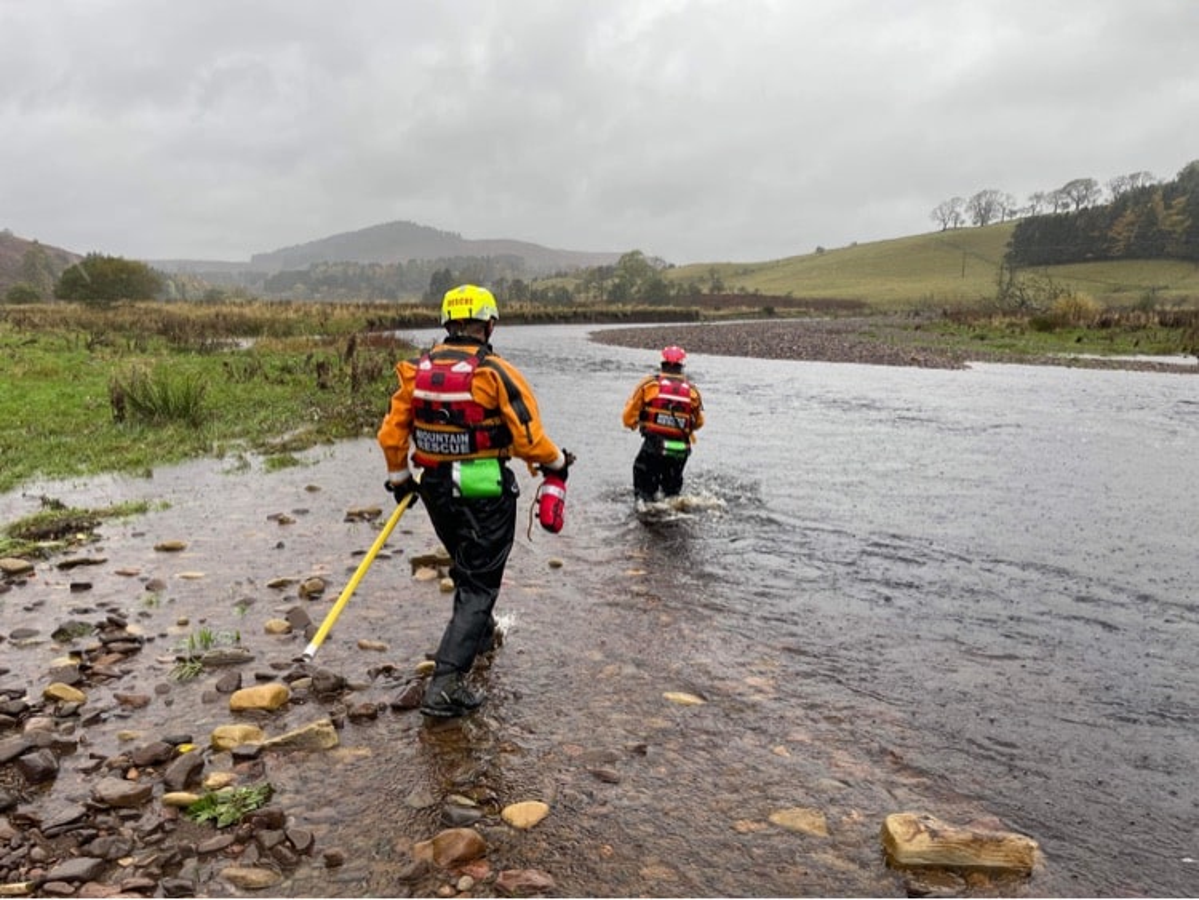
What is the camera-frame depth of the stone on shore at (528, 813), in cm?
471.1
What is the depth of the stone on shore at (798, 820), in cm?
474.2
